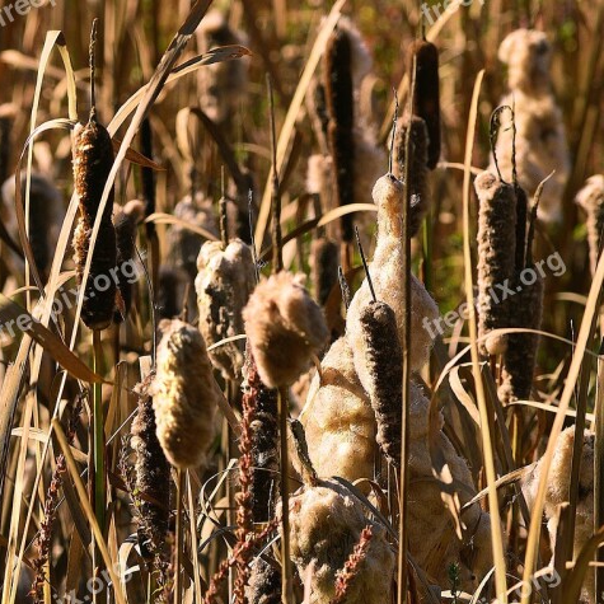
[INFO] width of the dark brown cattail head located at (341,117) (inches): 0.9
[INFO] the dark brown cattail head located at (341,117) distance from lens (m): 1.653
